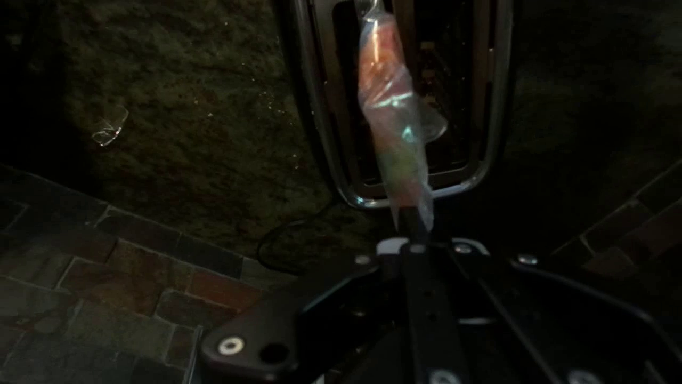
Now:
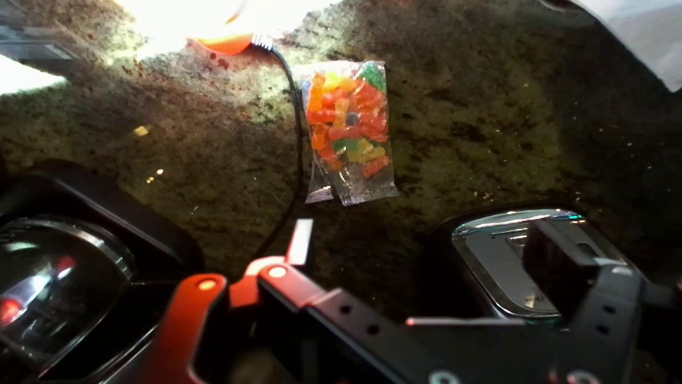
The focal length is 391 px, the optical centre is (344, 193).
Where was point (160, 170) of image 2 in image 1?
out of view
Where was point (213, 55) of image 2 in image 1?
out of view
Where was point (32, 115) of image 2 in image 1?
out of view
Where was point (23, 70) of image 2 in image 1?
out of view
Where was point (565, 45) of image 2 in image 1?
out of view
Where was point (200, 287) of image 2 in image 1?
on the gripper
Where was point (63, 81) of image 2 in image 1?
out of view
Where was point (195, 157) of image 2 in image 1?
out of view
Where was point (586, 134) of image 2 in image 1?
out of view
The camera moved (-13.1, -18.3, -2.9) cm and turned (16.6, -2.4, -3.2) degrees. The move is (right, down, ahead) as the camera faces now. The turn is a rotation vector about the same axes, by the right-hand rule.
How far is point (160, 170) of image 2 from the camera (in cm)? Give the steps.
Same point in image 1: out of view, so can't triangulate
Estimated depth ≈ 40.8 cm
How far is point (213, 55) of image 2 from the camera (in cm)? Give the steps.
Same point in image 1: out of view, so can't triangulate
Estimated depth ≈ 36.9 cm
